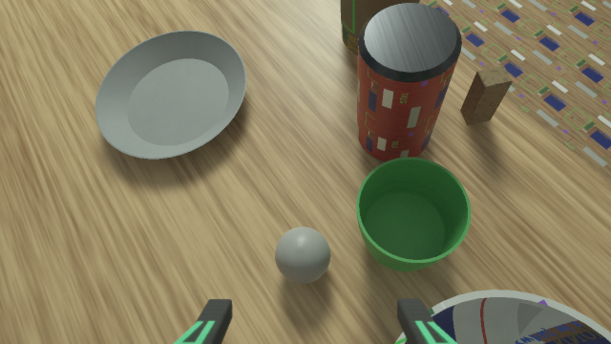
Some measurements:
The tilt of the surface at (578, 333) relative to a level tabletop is 71 degrees.
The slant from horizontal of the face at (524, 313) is 68 degrees.
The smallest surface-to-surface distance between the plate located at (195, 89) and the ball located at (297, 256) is 11.5 cm.
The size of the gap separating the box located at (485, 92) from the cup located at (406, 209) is 7.9 cm.
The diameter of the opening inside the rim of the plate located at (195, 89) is 15.1 cm.
